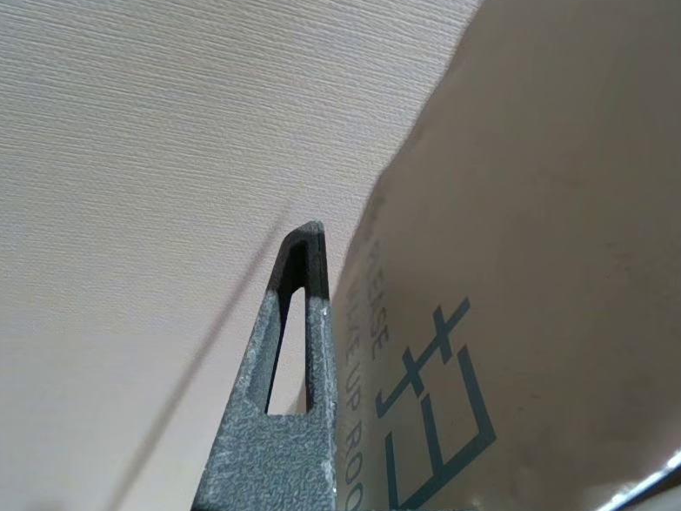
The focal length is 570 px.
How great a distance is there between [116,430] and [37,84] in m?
0.23

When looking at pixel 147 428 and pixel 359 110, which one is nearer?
pixel 359 110

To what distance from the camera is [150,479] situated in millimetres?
386

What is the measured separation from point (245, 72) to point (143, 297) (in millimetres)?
109

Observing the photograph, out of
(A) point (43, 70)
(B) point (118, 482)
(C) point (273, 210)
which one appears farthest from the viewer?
(B) point (118, 482)

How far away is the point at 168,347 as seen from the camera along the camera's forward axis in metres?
0.26

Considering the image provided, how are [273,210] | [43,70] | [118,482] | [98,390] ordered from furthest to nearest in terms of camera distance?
[118,482] → [98,390] → [273,210] → [43,70]

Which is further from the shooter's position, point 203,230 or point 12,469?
point 12,469

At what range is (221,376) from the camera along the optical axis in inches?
11.47

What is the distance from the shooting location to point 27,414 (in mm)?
281

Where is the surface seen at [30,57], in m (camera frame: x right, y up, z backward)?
(-0.080, 0.051, -0.142)

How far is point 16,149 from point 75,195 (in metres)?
0.02

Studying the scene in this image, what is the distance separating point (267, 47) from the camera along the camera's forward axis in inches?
6.10

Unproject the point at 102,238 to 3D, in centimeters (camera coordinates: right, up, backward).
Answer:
(-8.4, 0.6, -19.6)

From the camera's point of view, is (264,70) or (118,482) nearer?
(264,70)

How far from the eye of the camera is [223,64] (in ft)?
0.51

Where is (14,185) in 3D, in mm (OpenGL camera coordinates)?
(-102, 22, -171)

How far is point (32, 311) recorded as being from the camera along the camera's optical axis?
218mm

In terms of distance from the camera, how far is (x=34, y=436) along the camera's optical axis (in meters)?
0.30

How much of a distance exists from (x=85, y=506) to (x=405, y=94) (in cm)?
38.8

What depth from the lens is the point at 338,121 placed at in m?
0.18

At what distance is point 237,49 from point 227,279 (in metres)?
0.10

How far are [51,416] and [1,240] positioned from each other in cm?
14.0
